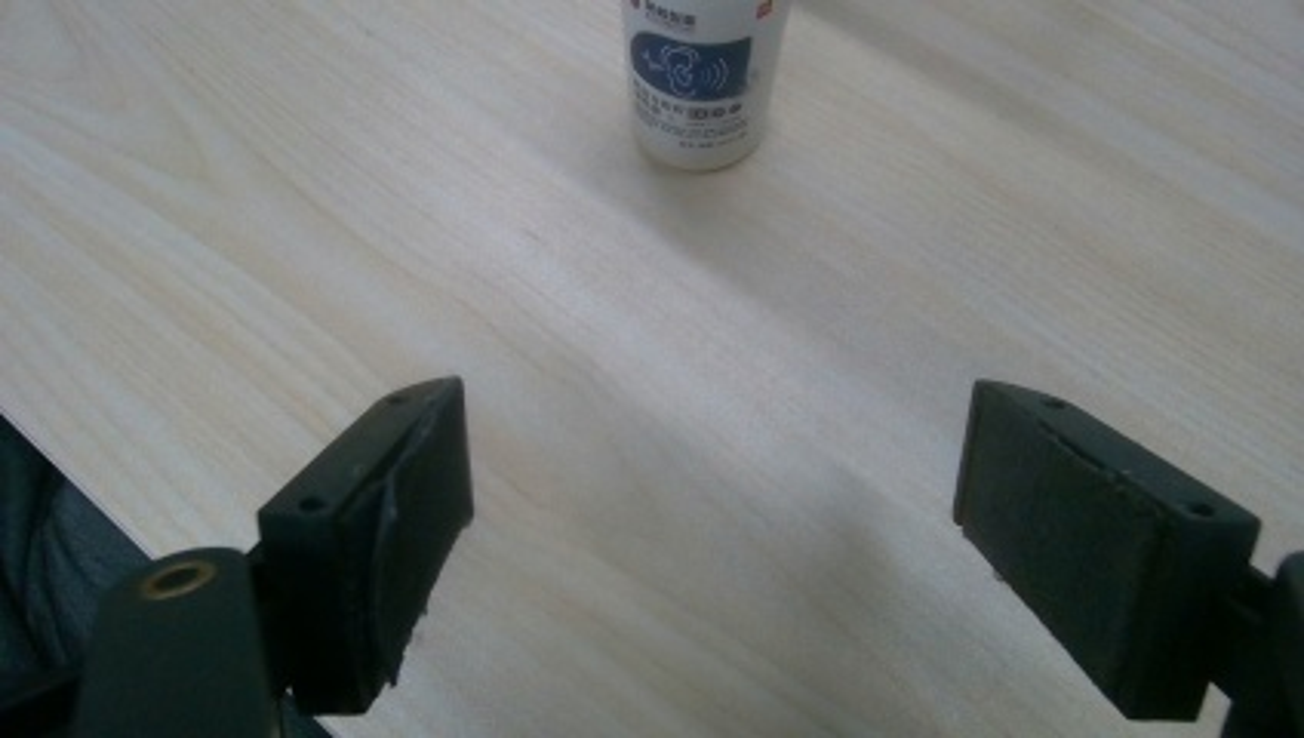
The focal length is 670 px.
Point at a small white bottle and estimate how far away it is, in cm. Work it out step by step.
Location: (699, 78)
Endpoints: (628, 86), (770, 86)
Size in the image = 770 - 628 = 142 px
True size ≈ 2.7 cm
Depth = focal length * true size / size in the image = 670 * 2.7 / 142 = 12.7 cm
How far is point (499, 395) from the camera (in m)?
0.133
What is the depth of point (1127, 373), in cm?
13.2
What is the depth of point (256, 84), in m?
0.158
